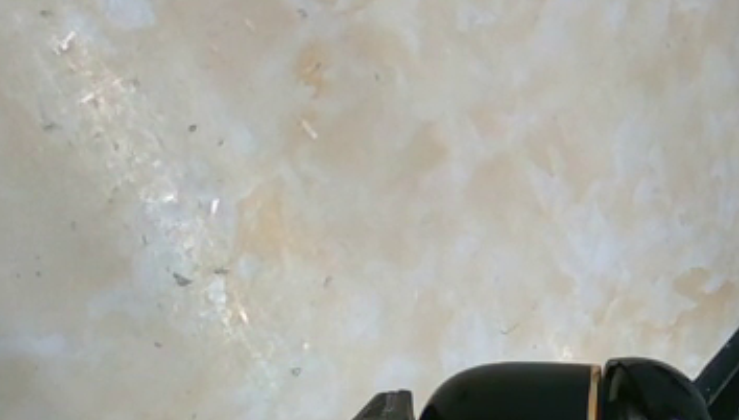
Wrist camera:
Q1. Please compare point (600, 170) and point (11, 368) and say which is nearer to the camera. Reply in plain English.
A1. Of point (11, 368) and point (600, 170), the one nearer the lens is point (11, 368).

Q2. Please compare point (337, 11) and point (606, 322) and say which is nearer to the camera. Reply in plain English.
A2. Of point (606, 322) and point (337, 11), the one nearer the lens is point (337, 11).

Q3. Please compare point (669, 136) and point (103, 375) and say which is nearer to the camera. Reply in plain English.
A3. Of point (103, 375) and point (669, 136), the one nearer the lens is point (103, 375).

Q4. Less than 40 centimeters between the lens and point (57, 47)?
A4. Yep

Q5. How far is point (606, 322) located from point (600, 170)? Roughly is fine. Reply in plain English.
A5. As the crow flies, point (606, 322) to point (600, 170) is 6 centimeters.

